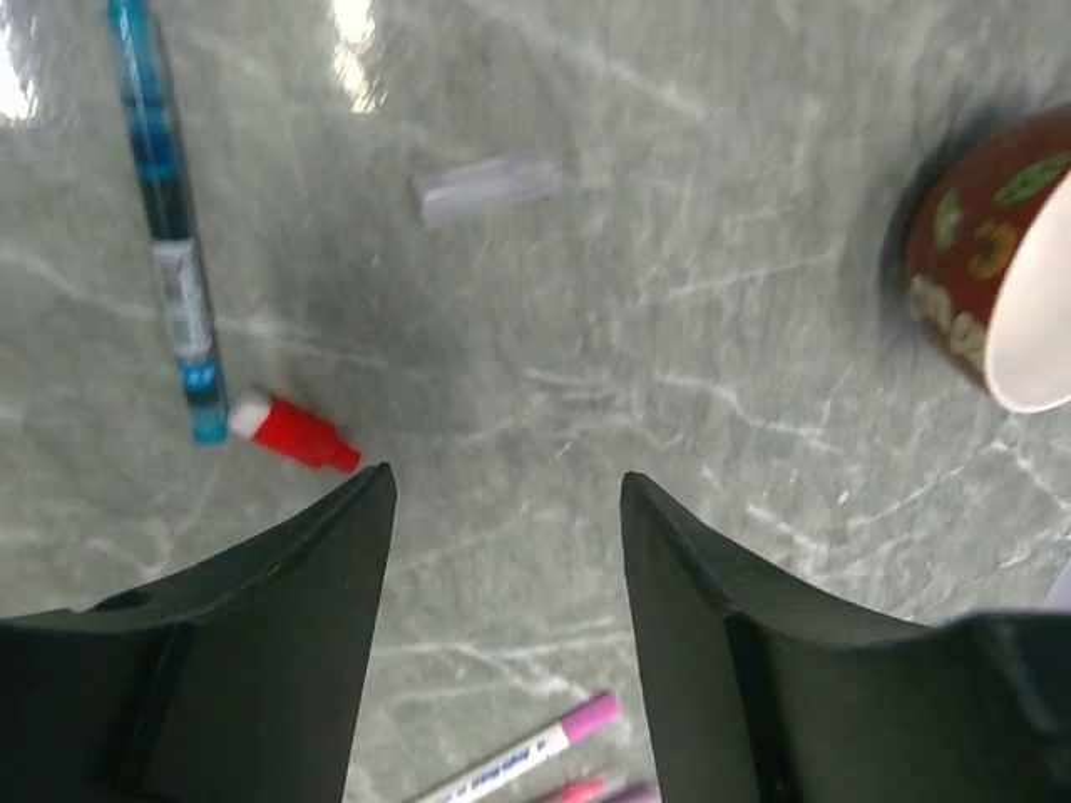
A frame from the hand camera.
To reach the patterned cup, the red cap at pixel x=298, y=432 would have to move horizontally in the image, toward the right.
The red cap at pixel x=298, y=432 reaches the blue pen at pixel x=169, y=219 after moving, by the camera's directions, 0.8 in to the left, 2.1 in up and 1.4 in back.
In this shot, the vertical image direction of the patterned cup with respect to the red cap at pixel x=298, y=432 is up.
